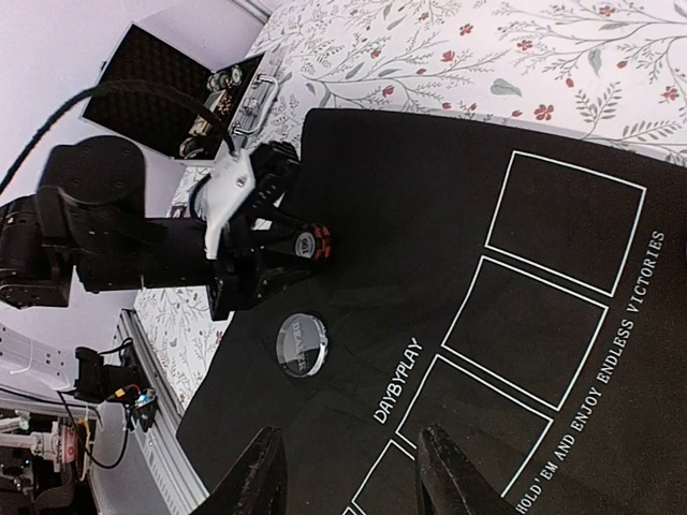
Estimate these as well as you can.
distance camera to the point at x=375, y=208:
31.8 centimeters
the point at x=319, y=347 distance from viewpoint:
31.9 centimeters
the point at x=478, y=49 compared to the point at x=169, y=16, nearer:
the point at x=478, y=49
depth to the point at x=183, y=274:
25.6 centimeters
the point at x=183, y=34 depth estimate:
59.7 centimeters
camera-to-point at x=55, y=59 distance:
44.9 centimeters
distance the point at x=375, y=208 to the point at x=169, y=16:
62.3 centimeters
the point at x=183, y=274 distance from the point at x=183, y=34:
60.8 centimeters
